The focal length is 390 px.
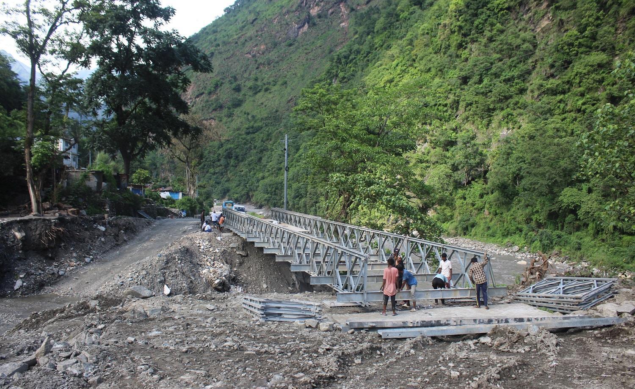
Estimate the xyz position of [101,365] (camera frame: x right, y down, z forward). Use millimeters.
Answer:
(-3323, 2633, 5945)

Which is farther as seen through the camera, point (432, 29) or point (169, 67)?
point (432, 29)

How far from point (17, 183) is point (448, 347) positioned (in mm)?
19678

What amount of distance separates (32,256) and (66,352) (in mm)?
9853

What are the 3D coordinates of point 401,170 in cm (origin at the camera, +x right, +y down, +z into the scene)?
(343, -99, 1577)

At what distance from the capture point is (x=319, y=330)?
7.66 m

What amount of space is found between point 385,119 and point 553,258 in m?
16.2

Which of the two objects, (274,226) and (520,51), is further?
(520,51)

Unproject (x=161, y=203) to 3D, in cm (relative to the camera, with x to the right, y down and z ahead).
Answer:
(-1477, 86, 3650)

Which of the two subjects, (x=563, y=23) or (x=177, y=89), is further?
(x=563, y=23)

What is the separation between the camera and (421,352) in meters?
6.84

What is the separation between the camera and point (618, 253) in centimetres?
2136

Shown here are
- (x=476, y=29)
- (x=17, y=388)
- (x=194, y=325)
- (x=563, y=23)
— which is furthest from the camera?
(x=476, y=29)

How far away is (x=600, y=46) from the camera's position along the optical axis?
30250 millimetres

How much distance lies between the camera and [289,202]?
57969mm

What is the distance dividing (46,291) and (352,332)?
11.4m

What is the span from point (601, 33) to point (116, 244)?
37.0 m

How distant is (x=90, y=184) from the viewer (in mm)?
21391

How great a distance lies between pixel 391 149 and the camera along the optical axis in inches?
674

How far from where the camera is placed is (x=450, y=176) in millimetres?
35656

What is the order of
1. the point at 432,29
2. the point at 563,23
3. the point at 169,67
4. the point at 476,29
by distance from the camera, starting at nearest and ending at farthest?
the point at 169,67 < the point at 563,23 < the point at 476,29 < the point at 432,29

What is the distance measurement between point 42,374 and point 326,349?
4314mm

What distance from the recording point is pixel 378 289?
1046 centimetres
